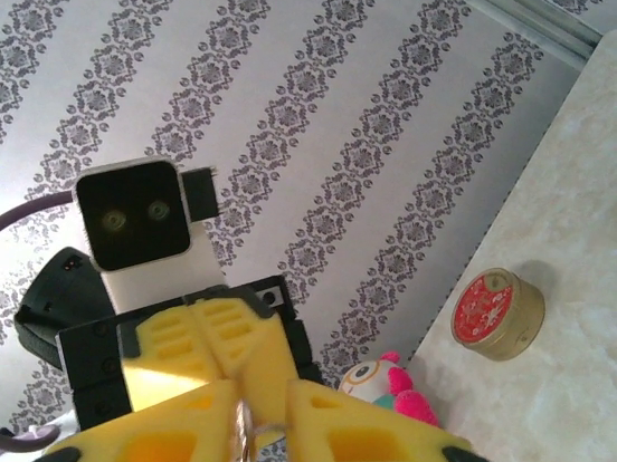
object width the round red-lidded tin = 9.8 centimetres
